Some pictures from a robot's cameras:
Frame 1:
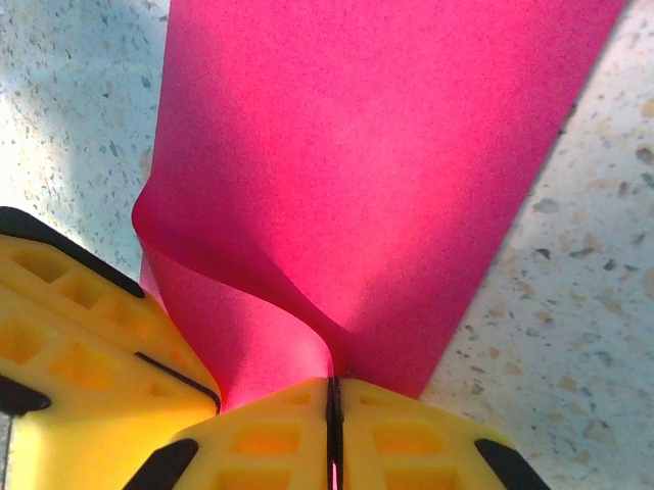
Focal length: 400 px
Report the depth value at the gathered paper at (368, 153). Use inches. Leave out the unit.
3.2
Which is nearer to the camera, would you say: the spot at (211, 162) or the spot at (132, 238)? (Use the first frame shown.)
spot at (211, 162)
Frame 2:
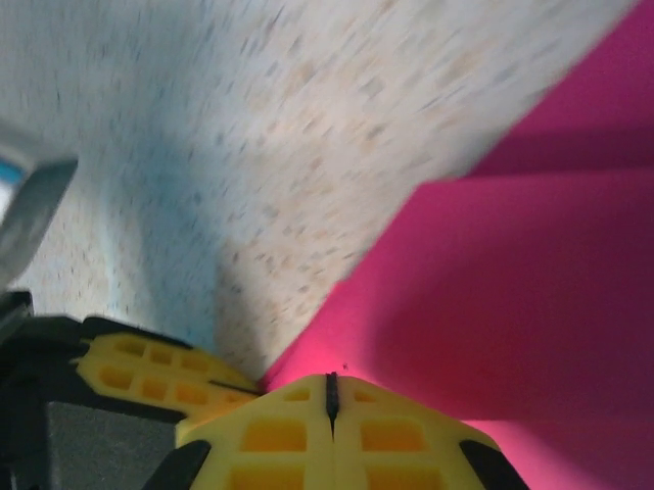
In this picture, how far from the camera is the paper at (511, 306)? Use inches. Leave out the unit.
3.4
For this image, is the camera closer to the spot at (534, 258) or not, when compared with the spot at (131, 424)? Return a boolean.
True
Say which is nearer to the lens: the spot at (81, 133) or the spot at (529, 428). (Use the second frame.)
spot at (529, 428)
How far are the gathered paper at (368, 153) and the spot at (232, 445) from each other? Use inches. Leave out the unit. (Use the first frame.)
2.3
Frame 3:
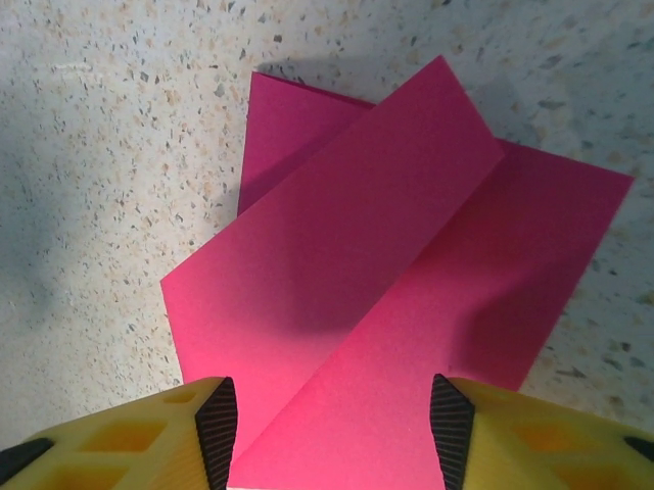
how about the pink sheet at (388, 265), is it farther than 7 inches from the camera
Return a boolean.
False
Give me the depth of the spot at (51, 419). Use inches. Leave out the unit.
13.6
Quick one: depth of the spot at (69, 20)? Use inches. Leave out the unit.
6.3
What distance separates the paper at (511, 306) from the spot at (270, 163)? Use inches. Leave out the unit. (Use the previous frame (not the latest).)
3.2
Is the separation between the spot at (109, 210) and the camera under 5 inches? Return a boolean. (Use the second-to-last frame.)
False
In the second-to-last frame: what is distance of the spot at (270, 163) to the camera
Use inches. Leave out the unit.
5.0
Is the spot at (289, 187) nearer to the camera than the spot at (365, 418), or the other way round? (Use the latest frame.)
spot at (289, 187)
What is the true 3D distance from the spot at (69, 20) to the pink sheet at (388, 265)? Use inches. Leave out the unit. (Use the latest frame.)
6.7
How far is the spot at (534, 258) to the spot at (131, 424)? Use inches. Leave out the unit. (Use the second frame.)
4.3
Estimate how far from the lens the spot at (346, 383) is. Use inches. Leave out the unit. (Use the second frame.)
3.3
